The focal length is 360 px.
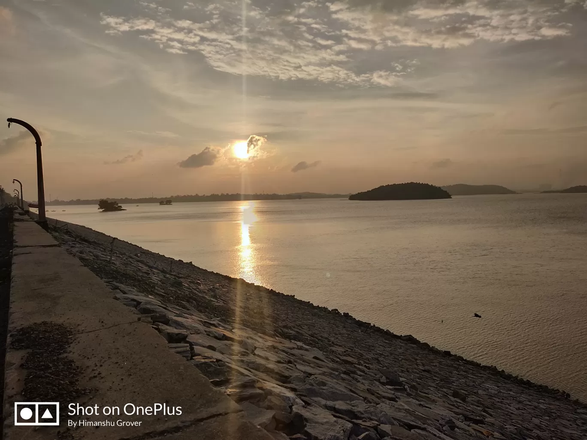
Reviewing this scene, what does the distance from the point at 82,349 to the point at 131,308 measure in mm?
2064

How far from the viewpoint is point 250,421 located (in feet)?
9.92

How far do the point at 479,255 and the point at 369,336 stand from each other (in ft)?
92.0

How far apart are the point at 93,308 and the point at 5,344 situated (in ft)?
3.29

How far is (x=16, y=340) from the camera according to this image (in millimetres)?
3938

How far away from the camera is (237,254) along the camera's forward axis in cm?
4134

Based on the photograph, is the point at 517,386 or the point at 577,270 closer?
the point at 517,386

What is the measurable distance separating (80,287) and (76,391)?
359 cm

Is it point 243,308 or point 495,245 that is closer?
point 243,308

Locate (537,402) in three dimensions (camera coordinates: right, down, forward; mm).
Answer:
(6408, 4777, 9508)

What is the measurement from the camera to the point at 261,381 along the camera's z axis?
439cm

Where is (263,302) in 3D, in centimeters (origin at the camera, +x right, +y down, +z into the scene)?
(-134, 368, 1625)

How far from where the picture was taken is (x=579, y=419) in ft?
29.1

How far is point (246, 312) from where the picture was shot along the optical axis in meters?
12.2

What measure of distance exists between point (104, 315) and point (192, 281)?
12214 mm

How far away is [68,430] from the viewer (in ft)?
8.63

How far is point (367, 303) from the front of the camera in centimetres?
2009

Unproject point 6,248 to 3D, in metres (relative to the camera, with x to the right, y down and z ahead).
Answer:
(-9.87, 0.97, 12.48)

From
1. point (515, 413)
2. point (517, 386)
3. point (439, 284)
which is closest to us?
point (515, 413)

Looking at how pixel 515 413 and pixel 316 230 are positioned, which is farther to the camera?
pixel 316 230

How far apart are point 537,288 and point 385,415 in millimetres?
22607

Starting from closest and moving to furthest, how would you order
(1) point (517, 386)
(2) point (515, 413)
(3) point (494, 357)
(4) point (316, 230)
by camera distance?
(2) point (515, 413)
(1) point (517, 386)
(3) point (494, 357)
(4) point (316, 230)

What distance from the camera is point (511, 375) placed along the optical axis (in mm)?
11391
